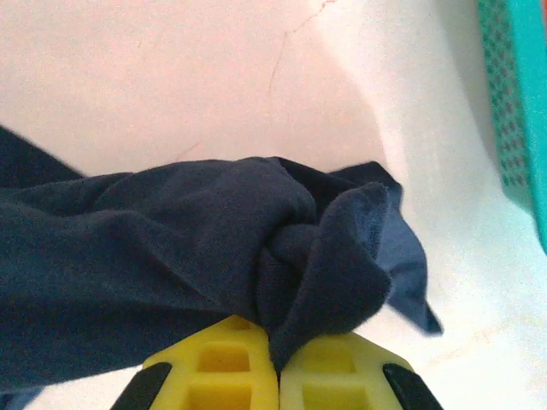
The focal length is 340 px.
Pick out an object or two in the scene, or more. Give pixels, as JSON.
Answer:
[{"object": "teal plastic basket", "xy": [521, 112]}]

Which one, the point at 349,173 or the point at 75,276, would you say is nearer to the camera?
the point at 75,276

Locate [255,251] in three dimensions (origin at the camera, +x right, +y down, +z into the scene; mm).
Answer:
(-4, 12, 90)

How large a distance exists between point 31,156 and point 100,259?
0.22 metres

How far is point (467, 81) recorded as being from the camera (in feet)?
0.79

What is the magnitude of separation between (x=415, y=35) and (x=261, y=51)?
116mm

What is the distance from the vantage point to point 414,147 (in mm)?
247

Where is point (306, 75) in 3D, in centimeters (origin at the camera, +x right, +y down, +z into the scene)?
(2.7, -10.0, 25.9)

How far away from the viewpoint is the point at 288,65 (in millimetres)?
261

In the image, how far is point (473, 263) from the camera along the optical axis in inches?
9.50

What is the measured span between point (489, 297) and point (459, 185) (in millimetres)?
84

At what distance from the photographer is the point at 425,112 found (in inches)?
9.65

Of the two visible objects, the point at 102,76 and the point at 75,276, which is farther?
the point at 102,76

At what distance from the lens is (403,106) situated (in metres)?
0.25

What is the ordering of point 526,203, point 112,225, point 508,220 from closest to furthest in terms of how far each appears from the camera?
1. point 112,225
2. point 526,203
3. point 508,220

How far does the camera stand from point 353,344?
0.07 metres

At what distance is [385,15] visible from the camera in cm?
24.9

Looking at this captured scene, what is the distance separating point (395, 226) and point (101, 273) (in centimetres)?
18.6
